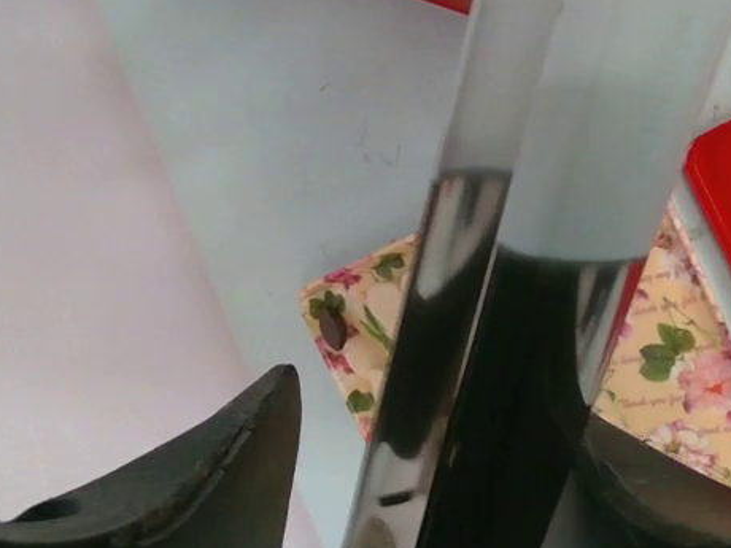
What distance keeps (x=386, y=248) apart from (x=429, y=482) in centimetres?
32.7

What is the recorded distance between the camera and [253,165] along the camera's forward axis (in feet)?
1.677

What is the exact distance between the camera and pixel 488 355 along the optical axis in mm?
85

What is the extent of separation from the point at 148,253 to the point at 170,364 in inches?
3.86

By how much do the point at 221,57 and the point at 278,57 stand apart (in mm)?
62

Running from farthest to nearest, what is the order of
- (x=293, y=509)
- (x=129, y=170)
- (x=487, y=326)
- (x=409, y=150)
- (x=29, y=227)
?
(x=293, y=509) > (x=129, y=170) > (x=29, y=227) > (x=409, y=150) > (x=487, y=326)

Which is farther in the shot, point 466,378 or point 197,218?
point 197,218

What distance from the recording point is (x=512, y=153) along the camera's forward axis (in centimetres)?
7.8

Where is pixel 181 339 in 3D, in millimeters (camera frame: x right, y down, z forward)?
(-161, 58, 614)

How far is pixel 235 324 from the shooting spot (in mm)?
621

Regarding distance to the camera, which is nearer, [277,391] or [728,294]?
[277,391]

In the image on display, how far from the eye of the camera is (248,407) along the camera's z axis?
113 mm

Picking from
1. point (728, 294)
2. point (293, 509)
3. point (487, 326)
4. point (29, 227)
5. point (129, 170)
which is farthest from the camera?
point (293, 509)

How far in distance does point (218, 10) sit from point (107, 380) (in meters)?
0.305

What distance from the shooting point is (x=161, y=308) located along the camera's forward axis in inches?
23.78

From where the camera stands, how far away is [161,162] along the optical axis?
0.606m

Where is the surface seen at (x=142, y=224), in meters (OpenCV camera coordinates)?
(-0.190, -0.042, 0.600)

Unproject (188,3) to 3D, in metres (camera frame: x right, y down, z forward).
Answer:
(-0.123, -0.189, 0.492)

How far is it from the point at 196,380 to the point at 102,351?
85 mm

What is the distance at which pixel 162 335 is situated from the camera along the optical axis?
60.3cm

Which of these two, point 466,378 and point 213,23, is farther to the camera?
point 213,23

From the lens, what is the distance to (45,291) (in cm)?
54.8

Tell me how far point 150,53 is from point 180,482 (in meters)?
0.530
